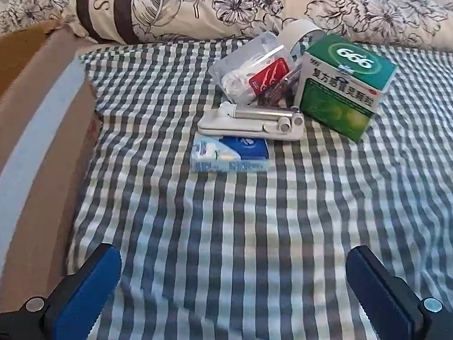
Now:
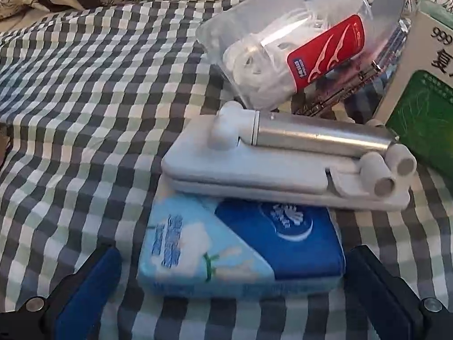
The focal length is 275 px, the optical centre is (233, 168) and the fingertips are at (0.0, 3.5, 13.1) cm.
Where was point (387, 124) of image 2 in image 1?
[299, 106]
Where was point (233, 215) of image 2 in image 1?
[226, 140]
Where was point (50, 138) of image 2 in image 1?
[132, 121]
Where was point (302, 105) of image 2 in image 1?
[259, 101]
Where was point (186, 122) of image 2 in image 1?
[204, 112]
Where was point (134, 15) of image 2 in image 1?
[166, 53]
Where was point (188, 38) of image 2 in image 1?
[201, 69]
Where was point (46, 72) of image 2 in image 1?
[115, 87]
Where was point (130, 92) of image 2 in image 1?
[174, 99]
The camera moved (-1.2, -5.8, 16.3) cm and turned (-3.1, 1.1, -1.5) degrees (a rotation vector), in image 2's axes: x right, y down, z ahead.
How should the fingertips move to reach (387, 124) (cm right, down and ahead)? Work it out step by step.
Same point in image 1: (299, 106)
Lens distortion: too large to triangulate
Estimated depth ≈ 13.8 cm
Right of the camera ≈ 8.8 cm
Down from the camera ≈ -2.5 cm
Offset = (right, down, depth) - fingertips = (8.8, -2.5, 13.8) - (0.0, 3.5, 13.1) = (8.8, -6.0, 0.7) cm
Between the fingers? no
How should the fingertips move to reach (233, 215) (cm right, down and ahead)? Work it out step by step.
Same point in image 1: (226, 140)
Lens distortion: small
Without the rotation = (226, 140) rotated by (3.1, -1.1, 1.5) degrees = (222, 125)
Shift in y = 125 - 215 = -90 px
Pixels from centre = 125 - 168 = -43 px
Depth = (focal length × move down - pixels from centre × move ahead) / shift = (275 × (-5.8) - (-43) × 16.3) / (-90) = (-1595 - (-700.9)) / (-90) = -894.1 / (-90) = 9.9 cm
Right of the camera = (x - centre x) × depth / focal length = (233 - 233) × 9.9 / 275 = 0.0 cm
Down from the camera = (y - centre y) × depth / focal length = (215 - 168) × 9.9 / 275 = 1.7 cm
Offset = (right, down, depth) - fingertips = (0.0, 1.7, 9.9) - (0.0, 3.5, 13.1) = (0.0, -1.8, -3.2) cm
Between the fingers? no
